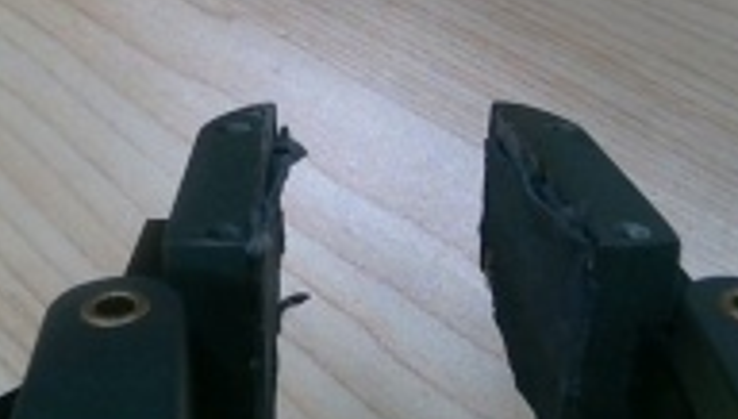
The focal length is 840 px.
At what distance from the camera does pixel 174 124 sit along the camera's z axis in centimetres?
17.1

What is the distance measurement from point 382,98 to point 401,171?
16 mm

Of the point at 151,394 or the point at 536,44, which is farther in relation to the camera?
the point at 536,44

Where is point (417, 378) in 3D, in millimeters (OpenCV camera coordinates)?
(8, 28, 144)

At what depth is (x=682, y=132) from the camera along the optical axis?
5.94 inches

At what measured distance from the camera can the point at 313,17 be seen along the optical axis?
17.4 centimetres

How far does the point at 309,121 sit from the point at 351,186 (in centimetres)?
1.7

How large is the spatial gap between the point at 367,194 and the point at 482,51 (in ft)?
0.120

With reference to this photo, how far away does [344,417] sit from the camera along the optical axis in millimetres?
144

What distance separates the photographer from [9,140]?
177 millimetres

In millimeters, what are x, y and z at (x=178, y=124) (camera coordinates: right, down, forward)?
(-40, -18, 171)

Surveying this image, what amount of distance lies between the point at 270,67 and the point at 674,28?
79 mm

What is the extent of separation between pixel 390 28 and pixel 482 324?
6.3 centimetres

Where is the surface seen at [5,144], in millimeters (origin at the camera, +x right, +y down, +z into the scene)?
(-79, -14, 177)

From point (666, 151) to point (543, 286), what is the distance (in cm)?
7.6

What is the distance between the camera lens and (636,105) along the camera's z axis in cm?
15.4

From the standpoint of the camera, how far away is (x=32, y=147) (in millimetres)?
175

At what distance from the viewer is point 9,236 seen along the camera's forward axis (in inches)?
6.64

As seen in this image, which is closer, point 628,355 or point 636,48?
point 628,355

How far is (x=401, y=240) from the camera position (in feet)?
0.503

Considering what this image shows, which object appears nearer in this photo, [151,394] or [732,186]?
[151,394]
